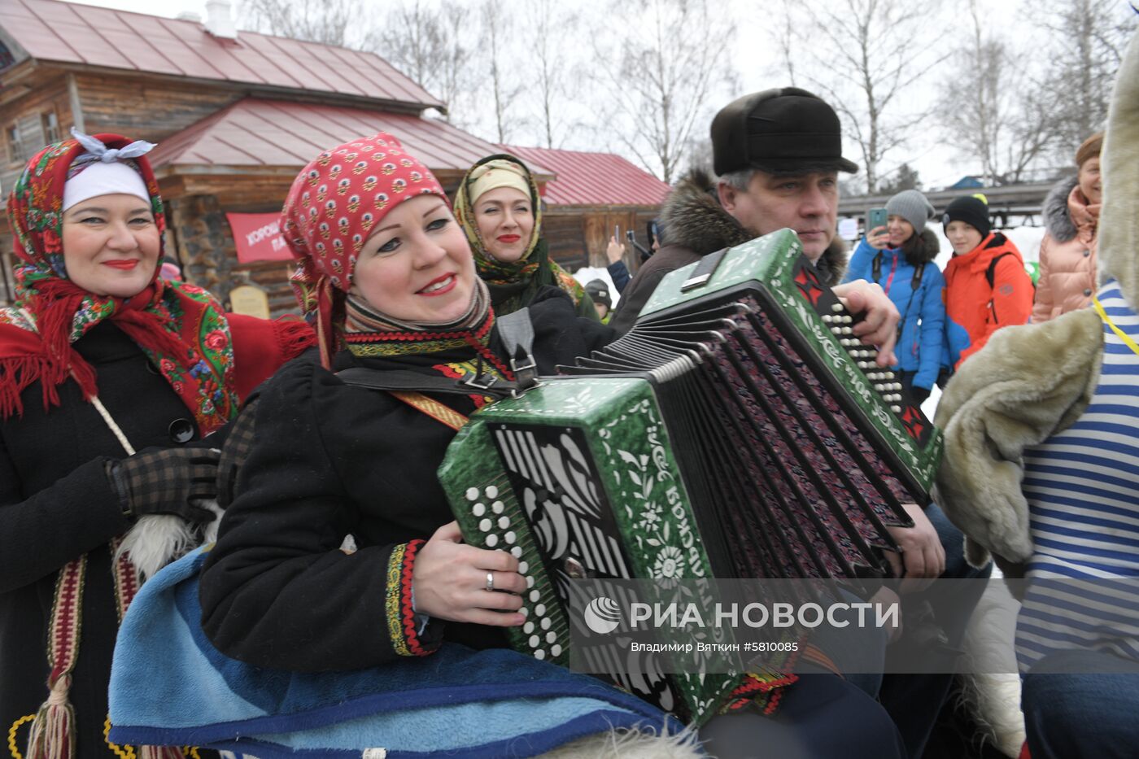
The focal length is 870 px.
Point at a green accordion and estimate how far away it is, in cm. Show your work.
Position in the image: (700, 452)
Opposite edges: (470, 542), (891, 374)
Span in the image = sqrt((891 - 470)**2 + (542 - 374)**2) = 453 px
Real span ~ 56.6 cm
Depth = focal length * real span / span in the image = 870 * 56.6 / 453 = 108.7 cm
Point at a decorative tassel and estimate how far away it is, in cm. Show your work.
Position in the image: (54, 725)
Opposite edges: (47, 758), (65, 675)
Span in the image = sqrt((65 - 47)**2 + (758 - 675)**2) = 85 px
Real span ~ 13.4 cm
Depth = focal length * real span / span in the image = 870 * 13.4 / 85 = 137.2 cm
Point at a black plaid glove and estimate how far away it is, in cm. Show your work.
Position in the image: (167, 482)
Opposite edges: (111, 483), (216, 480)
Span in the image = sqrt((216 - 111)**2 + (483 - 480)**2) = 105 px
Real span ~ 16.7 cm
Depth = focal length * real span / span in the image = 870 * 16.7 / 105 = 138.4 cm
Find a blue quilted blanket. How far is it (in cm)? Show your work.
Position in the image: (343, 704)
Opposite edges: (115, 673), (680, 727)
Span in the image = sqrt((680 - 115)**2 + (727 - 673)**2) = 568 px
Real span ~ 73.3 cm
Depth = focal length * real span / span in the image = 870 * 73.3 / 568 = 112.3 cm
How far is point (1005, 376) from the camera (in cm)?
112.8
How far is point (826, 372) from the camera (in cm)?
110.0
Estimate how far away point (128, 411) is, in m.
1.51
